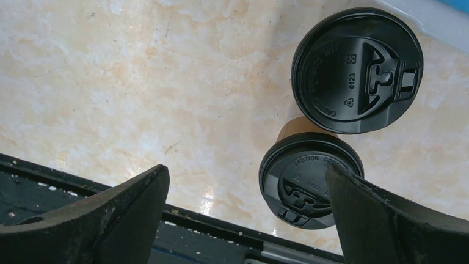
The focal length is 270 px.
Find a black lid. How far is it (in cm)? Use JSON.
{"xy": [357, 66], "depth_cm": 17.6}
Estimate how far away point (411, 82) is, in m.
0.17
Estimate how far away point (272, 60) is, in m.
0.28
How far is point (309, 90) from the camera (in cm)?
19.0
